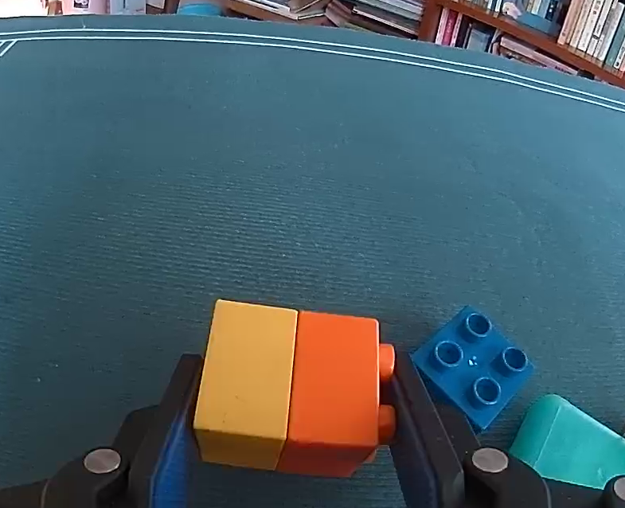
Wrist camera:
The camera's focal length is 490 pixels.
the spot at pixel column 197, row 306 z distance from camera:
0.164 metres
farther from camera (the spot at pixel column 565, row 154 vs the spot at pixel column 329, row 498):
the spot at pixel column 565, row 154
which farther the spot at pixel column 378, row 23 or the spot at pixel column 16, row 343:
the spot at pixel column 378, row 23
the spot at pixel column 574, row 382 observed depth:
0.161 metres
